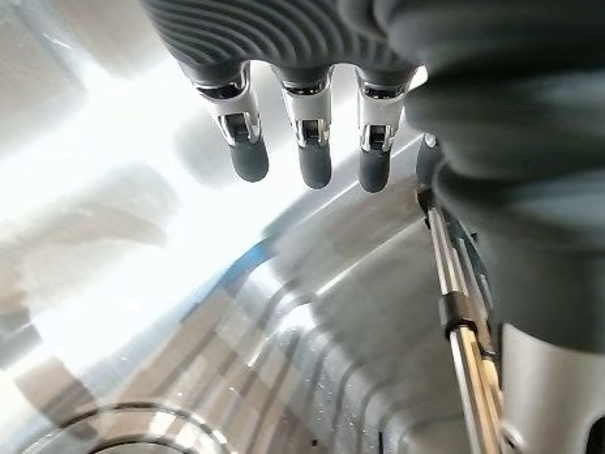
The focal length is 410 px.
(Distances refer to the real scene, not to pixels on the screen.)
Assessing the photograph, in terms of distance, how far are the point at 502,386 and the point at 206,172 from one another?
29.1 centimetres

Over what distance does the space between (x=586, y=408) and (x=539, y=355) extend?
11 mm

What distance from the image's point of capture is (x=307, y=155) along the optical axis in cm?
18.4

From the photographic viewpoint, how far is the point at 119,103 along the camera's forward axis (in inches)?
12.09

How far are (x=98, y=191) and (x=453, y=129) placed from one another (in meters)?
0.265

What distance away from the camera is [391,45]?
0.064 m

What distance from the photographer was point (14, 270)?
227mm

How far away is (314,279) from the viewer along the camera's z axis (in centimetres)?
36.3

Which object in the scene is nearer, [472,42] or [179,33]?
[472,42]

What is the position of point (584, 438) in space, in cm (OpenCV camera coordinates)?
(4.7, 3.5, 6.1)

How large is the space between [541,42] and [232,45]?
0.071 m

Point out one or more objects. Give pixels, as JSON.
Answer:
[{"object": "steel sink", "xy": [112, 315]}]

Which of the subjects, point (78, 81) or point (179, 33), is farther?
point (78, 81)

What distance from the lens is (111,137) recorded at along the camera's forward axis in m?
0.294

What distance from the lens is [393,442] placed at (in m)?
0.379

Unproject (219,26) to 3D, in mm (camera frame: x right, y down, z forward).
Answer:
(-17, -42, 92)

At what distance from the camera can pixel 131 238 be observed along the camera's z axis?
0.915 feet

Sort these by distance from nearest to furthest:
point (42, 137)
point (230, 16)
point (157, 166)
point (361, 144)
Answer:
point (230, 16)
point (361, 144)
point (42, 137)
point (157, 166)
